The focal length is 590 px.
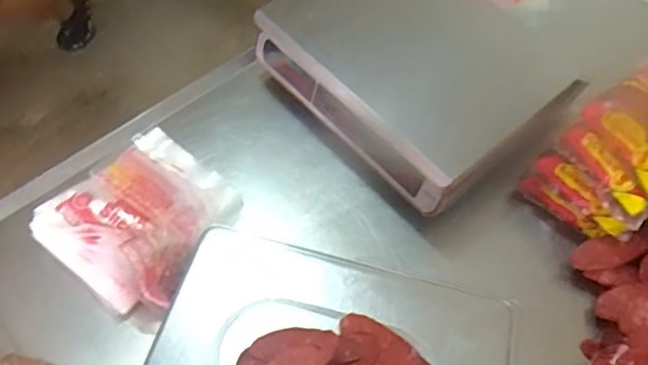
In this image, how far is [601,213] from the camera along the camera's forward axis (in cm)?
68.1

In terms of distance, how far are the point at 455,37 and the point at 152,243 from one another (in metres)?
0.522

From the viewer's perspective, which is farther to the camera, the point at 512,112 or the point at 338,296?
the point at 512,112

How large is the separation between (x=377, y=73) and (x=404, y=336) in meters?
0.413

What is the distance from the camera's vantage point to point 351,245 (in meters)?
0.722

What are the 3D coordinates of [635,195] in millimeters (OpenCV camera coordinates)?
(346, 14, 654)

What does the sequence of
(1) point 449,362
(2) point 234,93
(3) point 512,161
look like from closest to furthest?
(1) point 449,362, (3) point 512,161, (2) point 234,93

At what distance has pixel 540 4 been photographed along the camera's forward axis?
95.5cm

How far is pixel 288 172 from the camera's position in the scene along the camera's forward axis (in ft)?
2.574

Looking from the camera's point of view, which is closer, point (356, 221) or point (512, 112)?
point (356, 221)

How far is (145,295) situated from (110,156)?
20.5cm

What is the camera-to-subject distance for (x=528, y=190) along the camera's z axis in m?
0.738

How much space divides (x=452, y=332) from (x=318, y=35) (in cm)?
42.7

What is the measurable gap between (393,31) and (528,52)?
211 millimetres

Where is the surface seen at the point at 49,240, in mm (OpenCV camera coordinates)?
(-320, 68, 686)

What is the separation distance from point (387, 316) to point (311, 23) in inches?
15.93

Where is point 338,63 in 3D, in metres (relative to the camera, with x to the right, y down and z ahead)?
(0.020, -0.164, 0.811)

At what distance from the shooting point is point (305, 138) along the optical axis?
32.46 inches

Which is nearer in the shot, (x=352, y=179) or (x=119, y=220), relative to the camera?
(x=119, y=220)

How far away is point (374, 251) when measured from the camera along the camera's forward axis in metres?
0.724

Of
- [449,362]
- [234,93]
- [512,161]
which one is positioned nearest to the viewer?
[449,362]

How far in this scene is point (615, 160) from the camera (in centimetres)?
66.7

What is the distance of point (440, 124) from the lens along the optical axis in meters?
0.881
